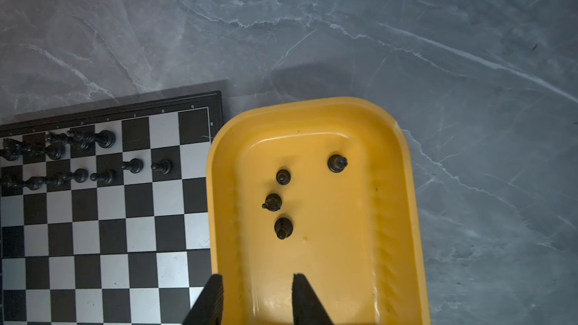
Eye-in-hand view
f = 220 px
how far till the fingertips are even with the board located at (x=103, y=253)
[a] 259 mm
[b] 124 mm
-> b
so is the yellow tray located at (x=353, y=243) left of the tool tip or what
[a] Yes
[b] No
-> b
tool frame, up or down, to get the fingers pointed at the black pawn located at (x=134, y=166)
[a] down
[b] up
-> a
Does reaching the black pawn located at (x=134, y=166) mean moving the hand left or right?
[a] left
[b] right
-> a
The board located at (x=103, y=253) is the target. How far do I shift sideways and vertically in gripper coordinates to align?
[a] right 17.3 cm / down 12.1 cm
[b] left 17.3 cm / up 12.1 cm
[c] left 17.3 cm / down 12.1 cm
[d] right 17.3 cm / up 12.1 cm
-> c
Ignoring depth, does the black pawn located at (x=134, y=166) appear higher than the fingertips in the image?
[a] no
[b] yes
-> b
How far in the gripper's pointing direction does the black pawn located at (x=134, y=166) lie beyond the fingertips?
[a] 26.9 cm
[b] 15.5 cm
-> b
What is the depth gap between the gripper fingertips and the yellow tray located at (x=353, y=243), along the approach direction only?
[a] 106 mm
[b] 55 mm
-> a
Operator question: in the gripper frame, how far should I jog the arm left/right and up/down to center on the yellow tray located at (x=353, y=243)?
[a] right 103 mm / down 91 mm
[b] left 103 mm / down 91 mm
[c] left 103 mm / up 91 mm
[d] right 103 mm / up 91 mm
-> a
